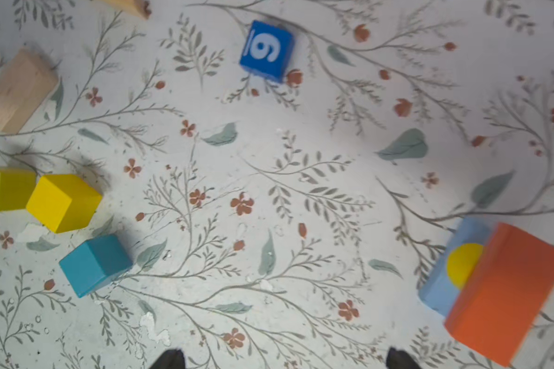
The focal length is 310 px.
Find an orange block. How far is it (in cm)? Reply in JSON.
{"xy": [508, 288], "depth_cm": 14.8}
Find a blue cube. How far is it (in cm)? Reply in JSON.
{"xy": [268, 43], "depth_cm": 21.1}
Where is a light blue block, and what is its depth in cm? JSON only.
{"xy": [439, 292], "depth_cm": 20.0}
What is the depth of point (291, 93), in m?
0.225
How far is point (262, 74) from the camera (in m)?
0.214
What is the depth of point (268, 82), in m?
0.228
